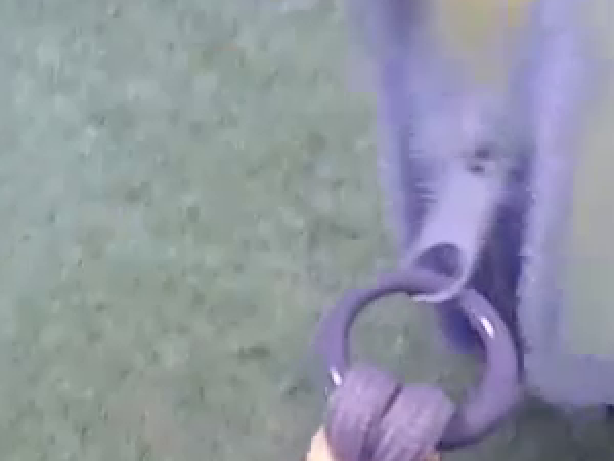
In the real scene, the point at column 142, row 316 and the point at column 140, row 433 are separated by 4.4 cm, point to point.
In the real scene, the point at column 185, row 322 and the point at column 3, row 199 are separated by 9.2 cm, point to point.
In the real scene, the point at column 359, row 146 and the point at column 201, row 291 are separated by 8.4 cm, point to point.
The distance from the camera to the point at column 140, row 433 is 30.3 cm.
